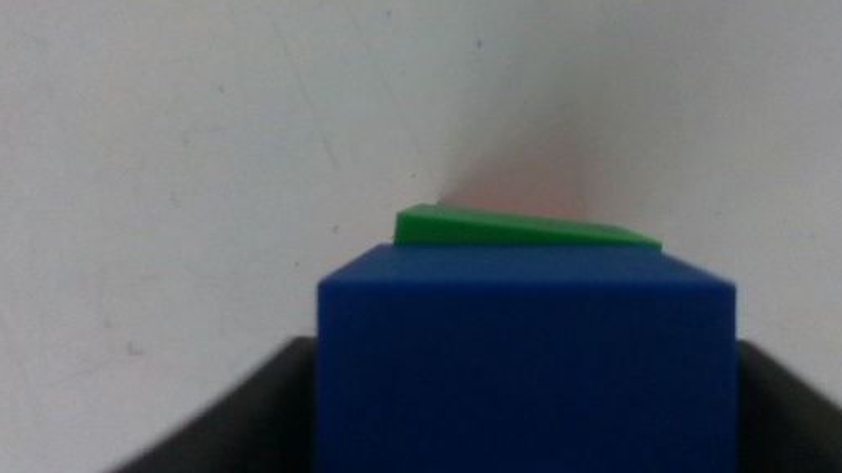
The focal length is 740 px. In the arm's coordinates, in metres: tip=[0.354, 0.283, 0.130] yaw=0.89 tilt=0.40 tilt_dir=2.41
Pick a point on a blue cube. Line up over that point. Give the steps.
Blue cube: pixel (524, 386)
Where the gripper would land: (506, 407)
Gap right in the picture: about 0.002 m
Gap up in the picture: about 0.005 m
Picture right, in the arm's axes = (cos(yaw), sin(yaw)) = (cos(0.89), sin(0.89)) = (0.629, 0.777)
Picture up, in the arm's axes = (-sin(yaw), cos(yaw)) = (-0.777, 0.629)
Move = gap right * picture right + gap up * picture up = 0.002 * (0.629, 0.777) + 0.005 * (-0.777, 0.629) = (-0.003, 0.005) m
Goal = tip + move = (0.354, 0.283) + (-0.003, 0.005) = (0.351, 0.288) m
Length of the move = sqrt((-0.003)^2 + 0.005^2) = 0.006 m
Lined up before moving (within 0.02 m)? 0.006 < 0.02, so yes
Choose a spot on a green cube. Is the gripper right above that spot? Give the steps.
Green cube: pixel (521, 228)
Where the gripper would land: (506, 407)
Gap right in the picture: about 0.011 m
Gap up in the picture: about 0.031 m
Picture right, in the arm's axes = (cos(yaw), sin(yaw)) = (cos(0.89), sin(0.89)) = (0.629, 0.777)
Picture up, in the arm's axes = (-sin(yaw), cos(yaw)) = (-0.777, 0.629)
Move = gap right * picture right + gap up * picture up = 0.011 * (0.629, 0.777) + 0.031 * (-0.777, 0.629) = (-0.017, 0.028) m
Goal = tip + move = (0.354, 0.283) + (-0.017, 0.028) = (0.337, 0.311) m
Length of the move = sqrt((-0.017)^2 + 0.028^2) = 0.033 m
Lined up (within 0.02 m)? 0.033 >= 0.02, so no
